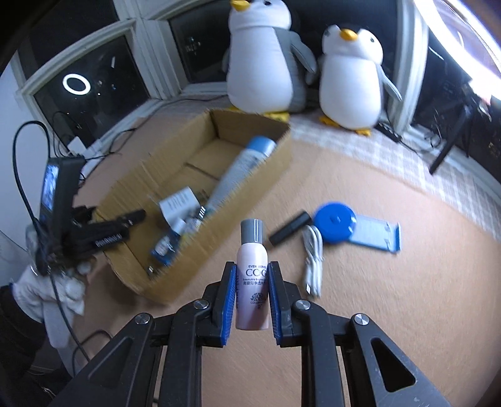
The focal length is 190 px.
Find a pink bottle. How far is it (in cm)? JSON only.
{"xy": [252, 282], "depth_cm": 10.5}
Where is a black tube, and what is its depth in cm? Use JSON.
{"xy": [290, 228], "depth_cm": 20.8}
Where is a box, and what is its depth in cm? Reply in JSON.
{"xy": [250, 200], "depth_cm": 22.1}
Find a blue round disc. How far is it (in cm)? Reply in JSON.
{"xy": [335, 224], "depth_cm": 19.9}
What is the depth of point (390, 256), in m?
0.181
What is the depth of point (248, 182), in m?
0.191
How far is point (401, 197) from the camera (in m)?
0.218
